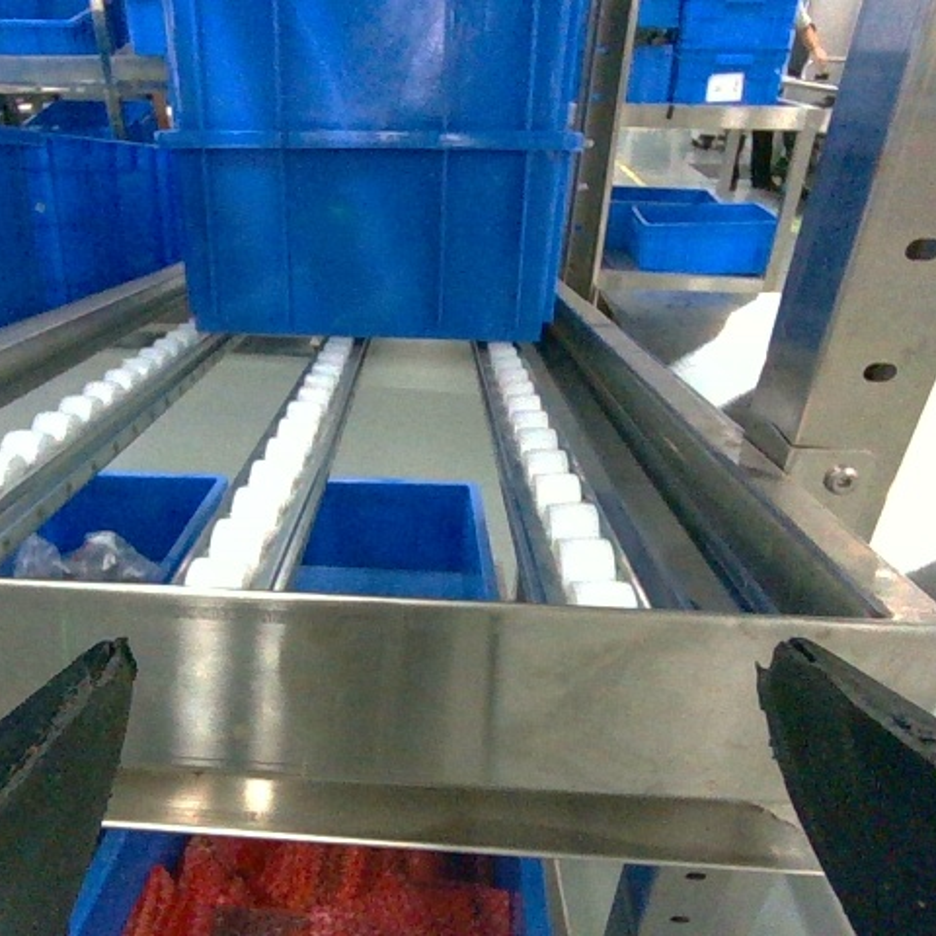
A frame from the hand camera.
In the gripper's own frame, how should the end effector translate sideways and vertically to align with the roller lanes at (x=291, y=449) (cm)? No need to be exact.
6 left and 14 down
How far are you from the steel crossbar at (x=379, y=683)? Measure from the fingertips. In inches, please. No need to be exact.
6
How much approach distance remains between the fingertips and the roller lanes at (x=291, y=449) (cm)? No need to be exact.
33
